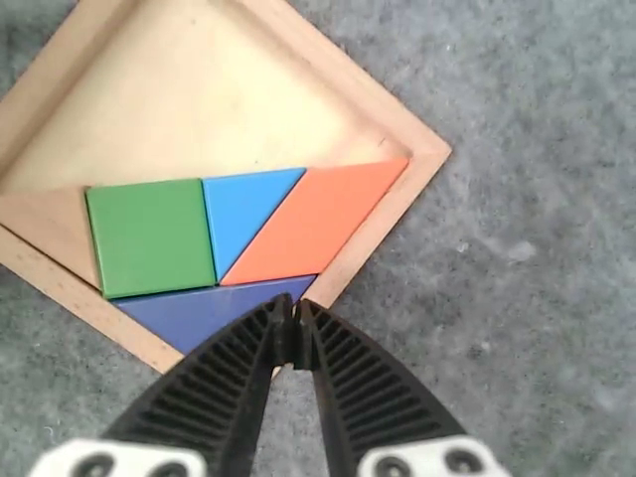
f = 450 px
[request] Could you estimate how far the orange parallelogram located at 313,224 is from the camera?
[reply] 153 millimetres from the camera.
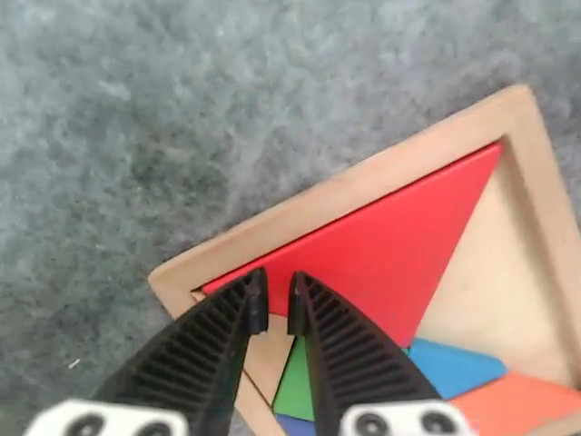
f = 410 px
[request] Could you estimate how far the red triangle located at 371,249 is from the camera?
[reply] 124 millimetres from the camera.
